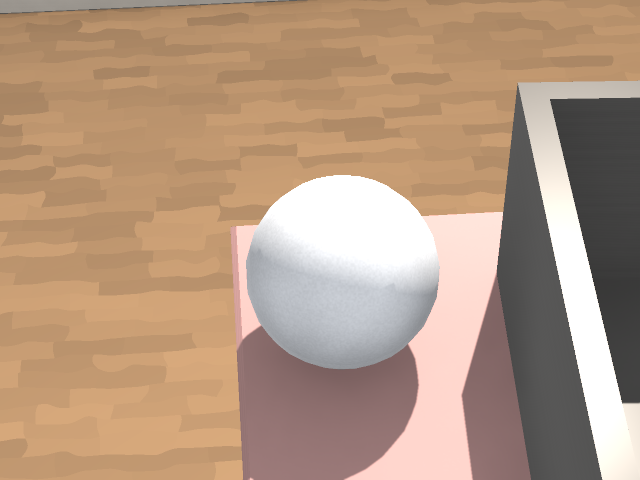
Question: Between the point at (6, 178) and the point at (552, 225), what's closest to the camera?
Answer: The point at (552, 225).

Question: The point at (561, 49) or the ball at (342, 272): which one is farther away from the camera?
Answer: The point at (561, 49).

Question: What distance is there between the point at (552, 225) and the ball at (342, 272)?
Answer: 2.4 in.

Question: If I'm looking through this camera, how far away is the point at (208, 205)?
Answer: 66.6 in.

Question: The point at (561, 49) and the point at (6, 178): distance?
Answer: 29.5 in.

